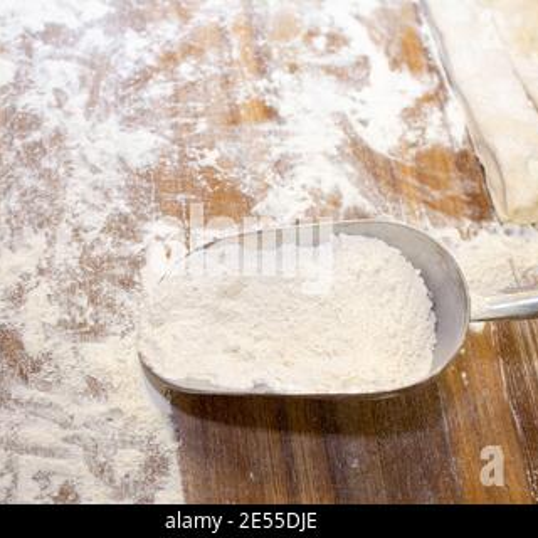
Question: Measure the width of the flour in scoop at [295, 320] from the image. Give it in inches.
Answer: Around 3.9 in across.

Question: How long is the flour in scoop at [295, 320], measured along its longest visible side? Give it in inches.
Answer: My estimate is 7.8 in.

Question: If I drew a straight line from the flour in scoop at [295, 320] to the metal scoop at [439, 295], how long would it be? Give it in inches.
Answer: 4.2 in

